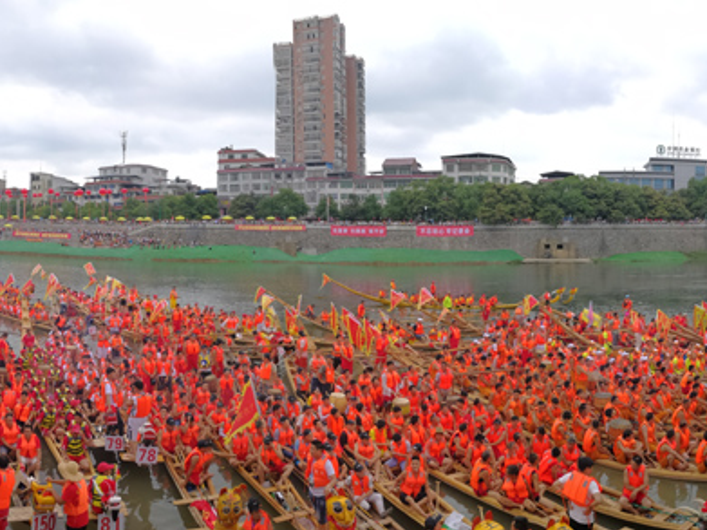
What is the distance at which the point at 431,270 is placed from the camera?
2200 inches

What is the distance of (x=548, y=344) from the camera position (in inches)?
771

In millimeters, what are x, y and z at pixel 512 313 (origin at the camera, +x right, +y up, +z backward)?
(5583, -1726, -28885)

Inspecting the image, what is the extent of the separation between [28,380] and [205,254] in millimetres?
47285

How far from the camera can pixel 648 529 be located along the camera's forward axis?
9905 mm

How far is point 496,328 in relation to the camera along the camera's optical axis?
2409cm

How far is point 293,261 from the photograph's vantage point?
6099cm

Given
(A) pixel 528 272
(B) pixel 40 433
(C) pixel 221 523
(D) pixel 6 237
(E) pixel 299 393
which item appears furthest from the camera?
(D) pixel 6 237

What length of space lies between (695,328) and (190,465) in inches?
744

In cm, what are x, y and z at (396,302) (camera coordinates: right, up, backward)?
(142, -127, -2722)

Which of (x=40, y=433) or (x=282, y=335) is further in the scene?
(x=282, y=335)

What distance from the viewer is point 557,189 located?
69.1 m

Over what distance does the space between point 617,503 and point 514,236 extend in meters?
55.6

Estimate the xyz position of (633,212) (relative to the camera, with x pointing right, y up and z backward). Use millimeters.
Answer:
(23826, 4489, -70412)

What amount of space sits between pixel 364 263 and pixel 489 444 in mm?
48629

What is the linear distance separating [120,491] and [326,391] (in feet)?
17.5

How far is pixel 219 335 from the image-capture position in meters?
22.2

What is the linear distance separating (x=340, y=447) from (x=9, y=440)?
4644mm

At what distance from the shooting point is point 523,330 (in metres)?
22.5

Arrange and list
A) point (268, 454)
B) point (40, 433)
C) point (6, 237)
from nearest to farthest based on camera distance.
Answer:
point (268, 454) < point (40, 433) < point (6, 237)

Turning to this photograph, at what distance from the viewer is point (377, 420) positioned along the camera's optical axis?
12.3 metres

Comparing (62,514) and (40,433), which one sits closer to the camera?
(62,514)

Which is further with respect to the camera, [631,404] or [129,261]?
[129,261]
